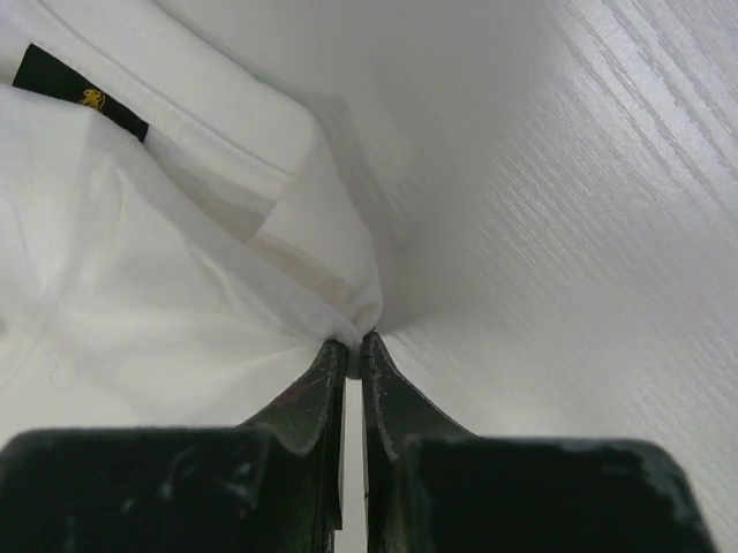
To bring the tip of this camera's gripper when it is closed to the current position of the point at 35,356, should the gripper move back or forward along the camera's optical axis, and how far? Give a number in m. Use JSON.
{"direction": "forward", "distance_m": 0.042}

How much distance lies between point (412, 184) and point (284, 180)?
1.52 inches

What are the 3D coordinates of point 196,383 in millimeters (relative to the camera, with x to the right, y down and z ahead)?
(-65, 39, 169)

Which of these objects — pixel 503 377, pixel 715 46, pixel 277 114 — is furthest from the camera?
pixel 503 377

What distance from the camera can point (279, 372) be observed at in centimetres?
15.9

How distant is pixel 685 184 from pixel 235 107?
0.407ft

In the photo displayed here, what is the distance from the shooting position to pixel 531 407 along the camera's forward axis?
0.157 meters

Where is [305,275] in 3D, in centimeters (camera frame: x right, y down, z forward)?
(-2.0, -0.1, 14.5)

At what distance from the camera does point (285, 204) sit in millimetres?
139

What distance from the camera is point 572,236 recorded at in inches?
5.03

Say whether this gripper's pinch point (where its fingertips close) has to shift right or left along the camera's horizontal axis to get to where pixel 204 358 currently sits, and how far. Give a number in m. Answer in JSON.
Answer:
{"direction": "left", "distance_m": 0.056}

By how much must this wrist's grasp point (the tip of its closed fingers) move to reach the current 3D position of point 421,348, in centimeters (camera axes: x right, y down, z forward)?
(2.2, 0.3, 0.8)

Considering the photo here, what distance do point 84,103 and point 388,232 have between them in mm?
104

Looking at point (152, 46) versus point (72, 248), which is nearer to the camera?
point (152, 46)

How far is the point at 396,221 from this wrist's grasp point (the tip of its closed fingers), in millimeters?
41

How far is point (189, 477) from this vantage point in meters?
0.032

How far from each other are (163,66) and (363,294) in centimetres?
9.0

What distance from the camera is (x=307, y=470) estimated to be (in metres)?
0.043

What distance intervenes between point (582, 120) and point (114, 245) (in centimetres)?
14.9

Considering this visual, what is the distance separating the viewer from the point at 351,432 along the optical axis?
166mm

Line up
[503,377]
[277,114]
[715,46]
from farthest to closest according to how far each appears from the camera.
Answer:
[503,377] > [277,114] > [715,46]

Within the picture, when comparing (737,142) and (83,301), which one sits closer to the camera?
(737,142)

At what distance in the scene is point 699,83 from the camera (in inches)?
4.14

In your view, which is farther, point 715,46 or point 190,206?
point 190,206

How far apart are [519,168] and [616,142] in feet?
0.080

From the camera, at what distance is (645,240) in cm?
12.3

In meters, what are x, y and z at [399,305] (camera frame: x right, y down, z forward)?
(0.010, 0.009, 0.152)
